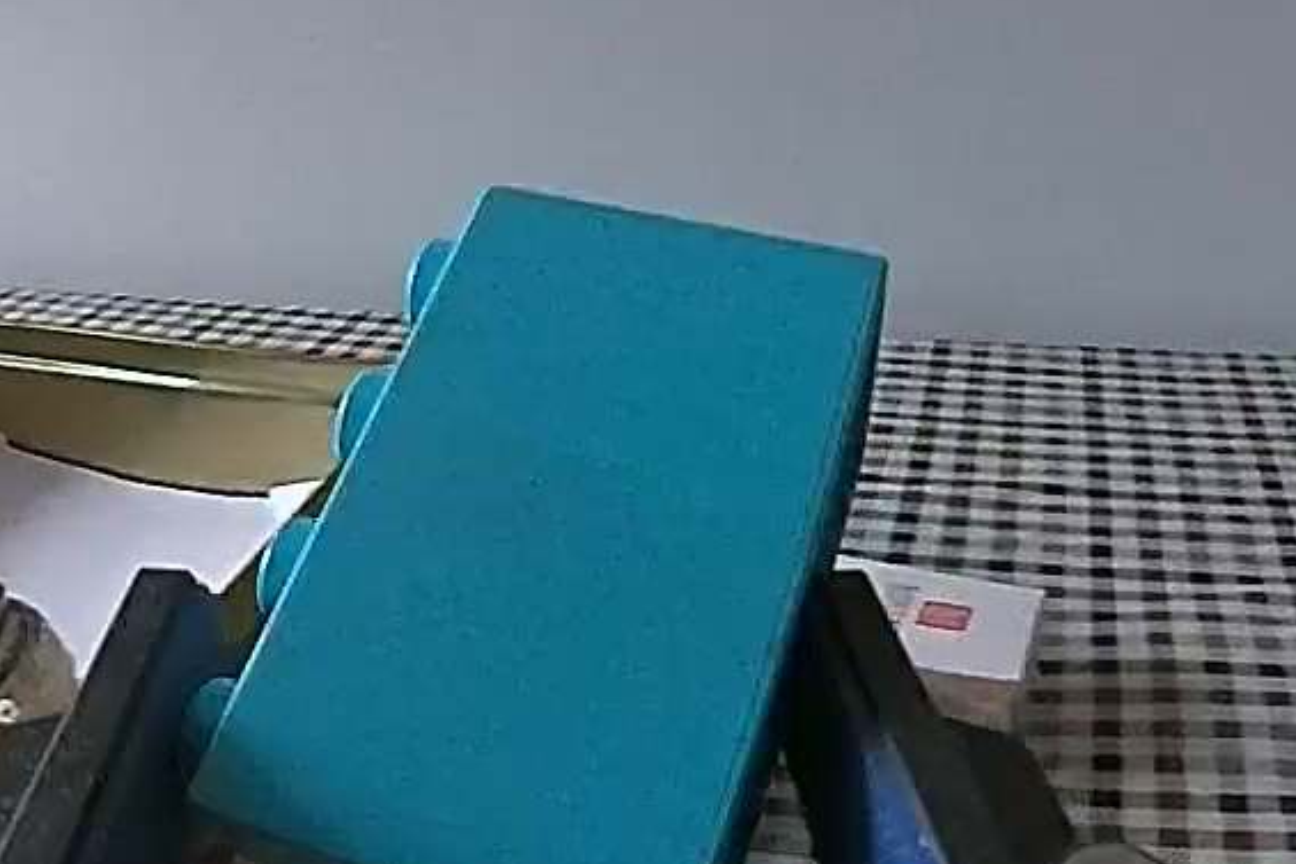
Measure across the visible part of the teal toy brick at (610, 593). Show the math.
Real size ≈ 3.6 cm
Endpoints: (325, 510), (787, 646)
Size in the image = √((787 - 325)² + (646 - 510)²) = 482 px
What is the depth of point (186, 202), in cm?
58.8
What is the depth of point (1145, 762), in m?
0.258
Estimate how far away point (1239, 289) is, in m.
0.470
